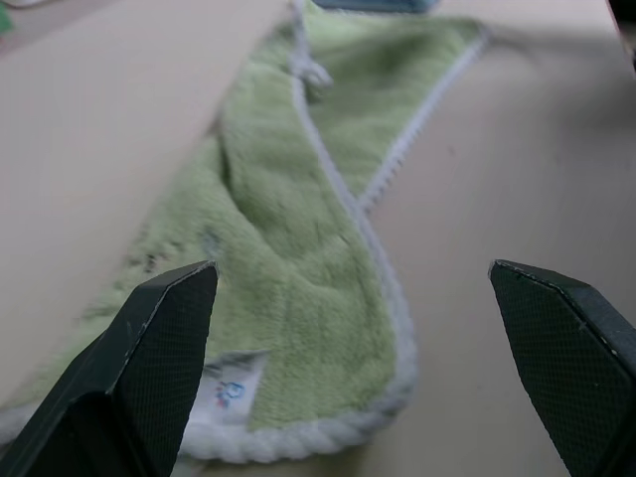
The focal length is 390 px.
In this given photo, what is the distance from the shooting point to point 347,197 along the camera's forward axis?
0.205 metres

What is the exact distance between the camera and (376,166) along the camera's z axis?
225 millimetres

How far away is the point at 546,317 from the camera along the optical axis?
0.077m

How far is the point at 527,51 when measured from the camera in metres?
0.329

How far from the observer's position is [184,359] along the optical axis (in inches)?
3.08

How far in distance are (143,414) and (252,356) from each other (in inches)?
3.40

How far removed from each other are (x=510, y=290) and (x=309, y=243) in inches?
4.10

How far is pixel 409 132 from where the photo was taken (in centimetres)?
24.9

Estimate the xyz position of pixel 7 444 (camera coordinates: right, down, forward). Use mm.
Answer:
(-106, 69, 131)

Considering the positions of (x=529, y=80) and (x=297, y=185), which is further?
(x=529, y=80)

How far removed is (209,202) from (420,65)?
222 mm

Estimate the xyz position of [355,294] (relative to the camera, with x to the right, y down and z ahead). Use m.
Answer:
(0.015, 0.022, 0.165)

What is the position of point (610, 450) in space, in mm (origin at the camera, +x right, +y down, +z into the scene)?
(45, 33, 60)

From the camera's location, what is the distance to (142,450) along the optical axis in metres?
0.061

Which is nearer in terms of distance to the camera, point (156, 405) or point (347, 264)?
point (156, 405)

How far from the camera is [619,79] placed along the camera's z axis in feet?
0.941

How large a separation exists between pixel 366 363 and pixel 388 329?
0.017 metres

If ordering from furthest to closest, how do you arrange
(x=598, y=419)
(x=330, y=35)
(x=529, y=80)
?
(x=330, y=35) → (x=529, y=80) → (x=598, y=419)

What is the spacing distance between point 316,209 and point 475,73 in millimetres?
203

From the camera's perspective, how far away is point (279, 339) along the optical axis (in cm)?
15.1

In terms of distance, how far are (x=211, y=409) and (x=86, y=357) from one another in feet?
0.278

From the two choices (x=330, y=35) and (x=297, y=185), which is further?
(x=330, y=35)

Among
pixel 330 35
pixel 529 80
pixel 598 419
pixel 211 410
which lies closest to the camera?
pixel 598 419
